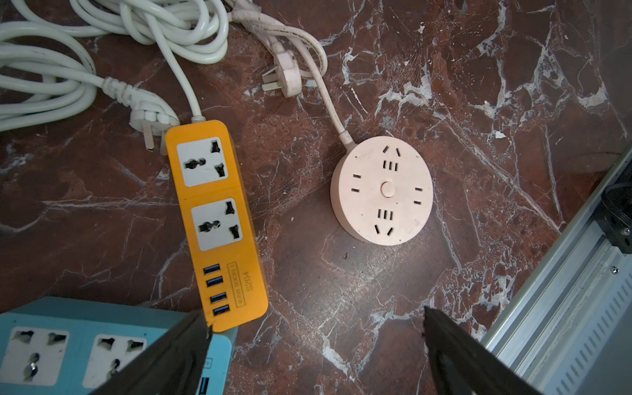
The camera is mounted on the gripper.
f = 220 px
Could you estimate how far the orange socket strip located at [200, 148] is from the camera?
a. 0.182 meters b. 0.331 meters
a

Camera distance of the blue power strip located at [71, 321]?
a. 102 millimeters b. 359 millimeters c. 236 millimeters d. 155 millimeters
d

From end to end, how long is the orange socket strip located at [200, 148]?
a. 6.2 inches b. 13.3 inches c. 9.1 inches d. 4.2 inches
a

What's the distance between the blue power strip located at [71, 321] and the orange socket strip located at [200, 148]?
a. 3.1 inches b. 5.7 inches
b

